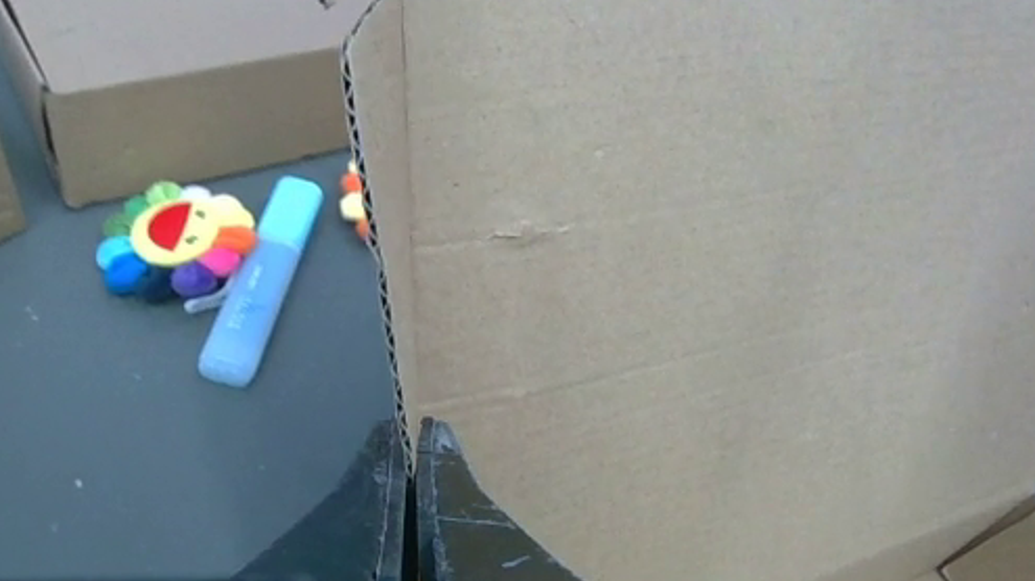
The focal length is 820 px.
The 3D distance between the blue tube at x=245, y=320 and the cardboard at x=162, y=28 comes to 6.0 inches.
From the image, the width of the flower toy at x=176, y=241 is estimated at 2.6 inches.
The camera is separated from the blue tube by 13.6 inches.
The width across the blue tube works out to 0.9 inches.
